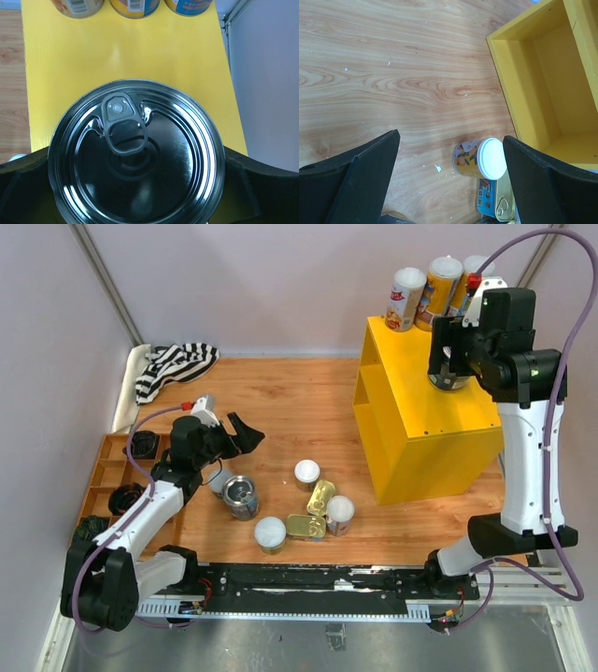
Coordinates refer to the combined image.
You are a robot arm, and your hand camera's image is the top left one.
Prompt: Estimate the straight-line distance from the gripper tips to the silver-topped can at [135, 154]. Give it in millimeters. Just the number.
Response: 63

